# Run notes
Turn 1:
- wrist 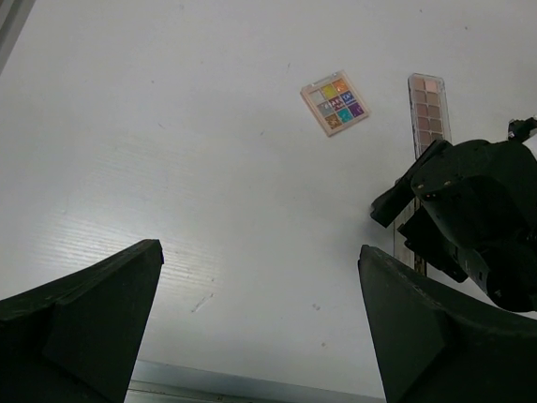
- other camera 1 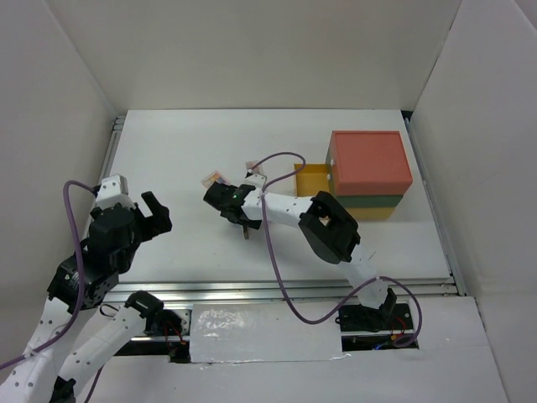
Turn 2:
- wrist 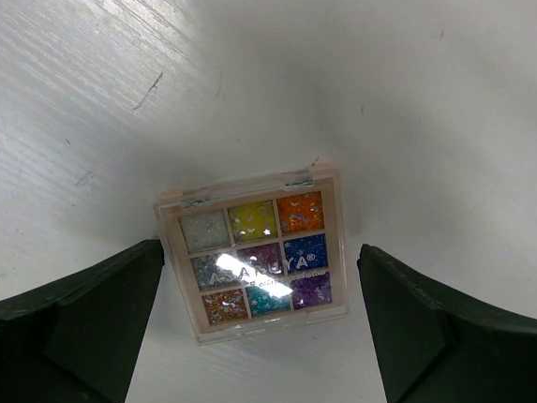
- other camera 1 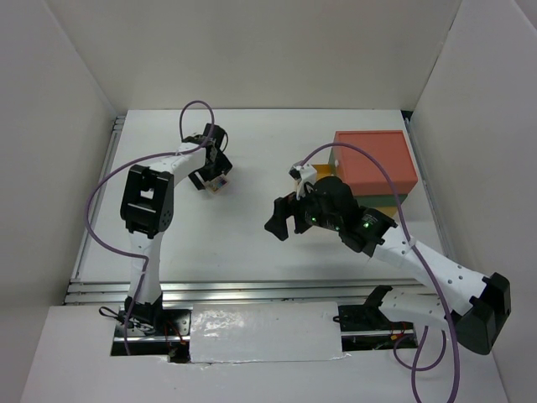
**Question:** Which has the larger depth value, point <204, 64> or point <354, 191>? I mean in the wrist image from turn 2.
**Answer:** point <354, 191>

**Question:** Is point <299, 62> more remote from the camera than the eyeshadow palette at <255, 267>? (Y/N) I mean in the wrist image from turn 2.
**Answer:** N

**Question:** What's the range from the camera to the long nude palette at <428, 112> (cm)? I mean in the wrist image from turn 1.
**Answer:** 50.9

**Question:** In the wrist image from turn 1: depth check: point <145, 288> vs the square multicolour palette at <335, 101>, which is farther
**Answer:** square multicolour palette at <335, 101>

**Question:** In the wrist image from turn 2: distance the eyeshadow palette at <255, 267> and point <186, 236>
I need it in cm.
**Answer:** 3.2

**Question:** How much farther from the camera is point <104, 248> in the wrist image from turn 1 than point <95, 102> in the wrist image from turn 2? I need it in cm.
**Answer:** 24.6

